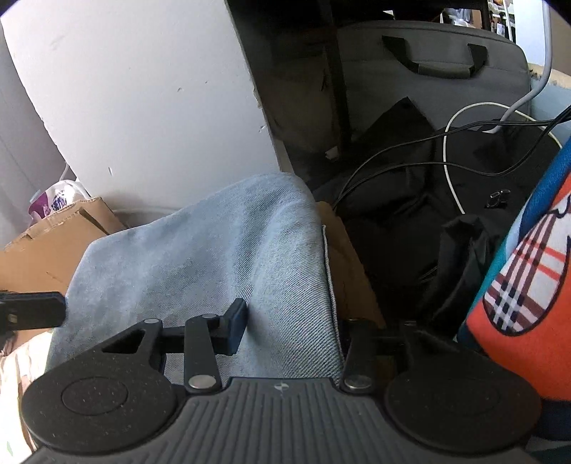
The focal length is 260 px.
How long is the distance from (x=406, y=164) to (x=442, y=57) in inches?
8.49

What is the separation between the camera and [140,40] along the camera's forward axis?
173mm

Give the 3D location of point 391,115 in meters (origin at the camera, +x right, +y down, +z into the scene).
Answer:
(0.176, -0.209, 0.372)

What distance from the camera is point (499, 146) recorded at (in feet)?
0.817

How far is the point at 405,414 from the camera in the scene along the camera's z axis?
0.044 meters

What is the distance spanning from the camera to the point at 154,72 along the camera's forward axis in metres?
0.202

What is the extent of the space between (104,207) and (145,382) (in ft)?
0.968

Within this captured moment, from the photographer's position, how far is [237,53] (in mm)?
206

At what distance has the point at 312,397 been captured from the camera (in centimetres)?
5.4

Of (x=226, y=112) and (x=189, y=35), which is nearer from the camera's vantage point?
(x=189, y=35)

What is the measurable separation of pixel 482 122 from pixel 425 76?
117mm

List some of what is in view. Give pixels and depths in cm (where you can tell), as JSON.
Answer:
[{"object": "grey laptop bag", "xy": [428, 71], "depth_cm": 30.8}, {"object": "orange plaid cloth", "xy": [528, 286]}]

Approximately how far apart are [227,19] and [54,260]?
0.412 metres

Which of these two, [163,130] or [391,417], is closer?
[391,417]

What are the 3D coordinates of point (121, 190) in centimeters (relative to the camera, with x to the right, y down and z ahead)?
(-20.2, -6.6, 28.6)

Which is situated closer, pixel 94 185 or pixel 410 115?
pixel 94 185

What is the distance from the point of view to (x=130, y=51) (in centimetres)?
17.7

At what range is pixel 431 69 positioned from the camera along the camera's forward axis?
11.96 inches
